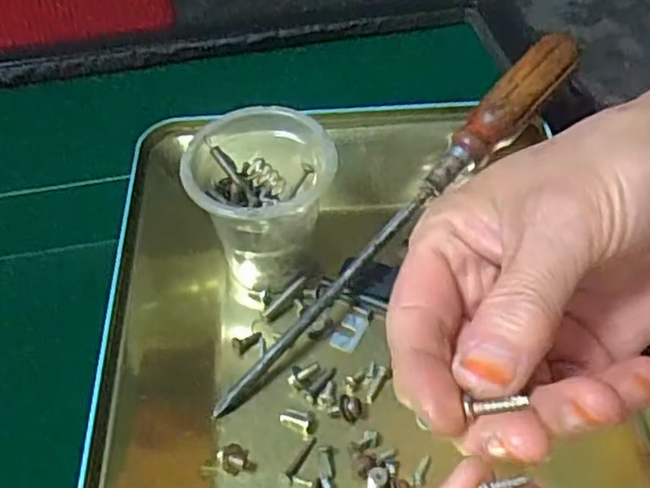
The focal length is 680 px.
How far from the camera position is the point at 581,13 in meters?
1.71

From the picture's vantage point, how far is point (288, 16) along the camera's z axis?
6.168 ft

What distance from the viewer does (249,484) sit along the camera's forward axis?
0.27 meters

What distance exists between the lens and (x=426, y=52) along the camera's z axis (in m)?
0.47

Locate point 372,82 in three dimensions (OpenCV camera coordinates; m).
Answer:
(0.033, -0.114, 0.480)

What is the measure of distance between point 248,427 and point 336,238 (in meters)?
0.11

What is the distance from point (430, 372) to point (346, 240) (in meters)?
0.18

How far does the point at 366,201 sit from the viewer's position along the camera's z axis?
35.5 cm

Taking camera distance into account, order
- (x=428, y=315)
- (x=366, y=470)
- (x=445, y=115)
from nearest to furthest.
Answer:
(x=428, y=315)
(x=366, y=470)
(x=445, y=115)

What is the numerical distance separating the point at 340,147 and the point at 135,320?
138mm

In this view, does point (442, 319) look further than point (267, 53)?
No

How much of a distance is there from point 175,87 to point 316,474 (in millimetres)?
285

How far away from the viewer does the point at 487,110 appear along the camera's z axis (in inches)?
12.88

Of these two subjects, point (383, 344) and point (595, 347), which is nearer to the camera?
point (595, 347)

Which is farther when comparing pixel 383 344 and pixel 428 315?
pixel 383 344

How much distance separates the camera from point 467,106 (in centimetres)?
35.9

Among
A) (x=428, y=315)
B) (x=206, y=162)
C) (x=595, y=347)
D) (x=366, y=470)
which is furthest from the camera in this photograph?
(x=206, y=162)

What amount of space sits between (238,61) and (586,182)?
0.997ft

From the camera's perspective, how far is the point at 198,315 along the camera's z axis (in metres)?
0.34

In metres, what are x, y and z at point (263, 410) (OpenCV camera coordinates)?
(-0.026, 0.071, 0.288)

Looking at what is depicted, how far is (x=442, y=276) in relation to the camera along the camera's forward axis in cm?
21.5

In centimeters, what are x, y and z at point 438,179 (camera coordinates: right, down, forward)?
(5.3, -3.0, 31.9)
